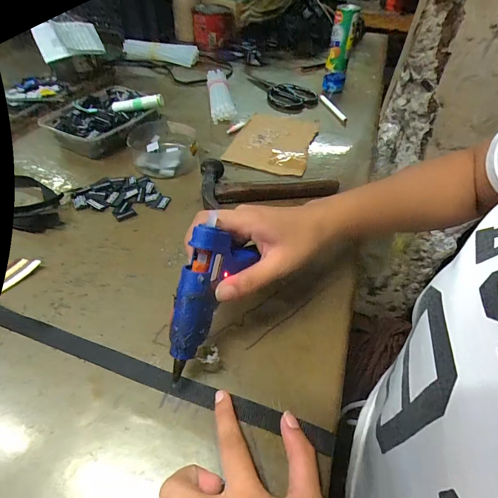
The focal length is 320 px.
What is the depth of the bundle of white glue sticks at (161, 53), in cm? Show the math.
Endpoints: (123, 49), (198, 57)
Real span ≈ 18.4 cm
Span in the image = √((198 − 123)² + (57 − 49)²) = 75 px
Depth = focal length × real span ÷ span in the image = 320 × 18.4 ÷ 75 = 78.5 cm
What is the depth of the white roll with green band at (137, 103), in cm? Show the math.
Endpoints: (111, 109), (163, 99)
Real span ≈ 8.6 cm
Span in the image = √((163 − 111)² + (109 − 99)²) = 53 px
Depth = focal length × real span ÷ span in the image = 320 × 8.6 ÷ 53 = 51.9 cm
